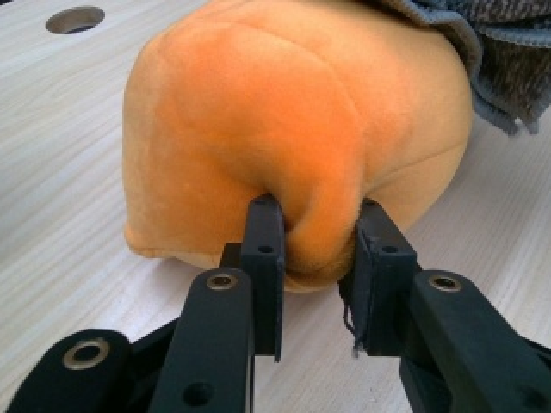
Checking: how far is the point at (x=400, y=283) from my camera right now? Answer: About 7.5 cm from the camera.
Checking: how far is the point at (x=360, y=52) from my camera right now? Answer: About 10.3 cm from the camera.
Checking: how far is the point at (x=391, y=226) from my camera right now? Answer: About 8.7 cm from the camera.
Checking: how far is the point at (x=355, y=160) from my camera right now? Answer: About 8.7 cm from the camera.
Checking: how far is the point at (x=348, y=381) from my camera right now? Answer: About 14.4 cm from the camera.
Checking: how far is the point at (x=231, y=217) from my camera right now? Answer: About 10.8 cm from the camera.
